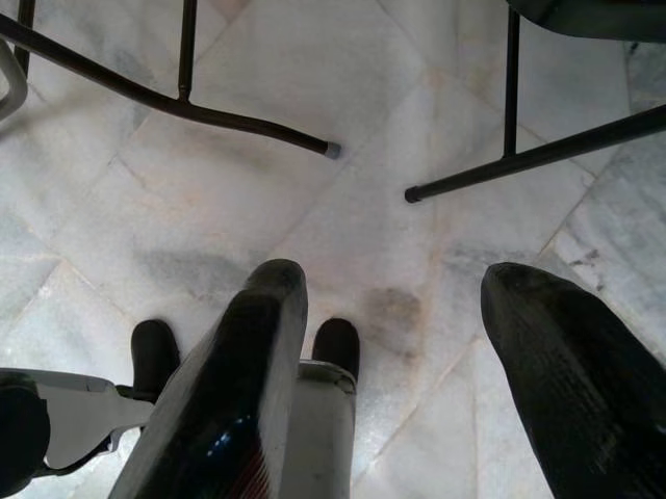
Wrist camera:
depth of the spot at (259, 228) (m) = 0.67
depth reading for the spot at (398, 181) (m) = 0.66
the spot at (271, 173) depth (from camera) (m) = 0.68
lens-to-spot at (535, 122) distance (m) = 0.65
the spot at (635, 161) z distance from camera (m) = 0.64
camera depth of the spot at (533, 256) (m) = 0.64
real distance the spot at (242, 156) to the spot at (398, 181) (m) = 0.25
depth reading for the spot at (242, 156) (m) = 0.68
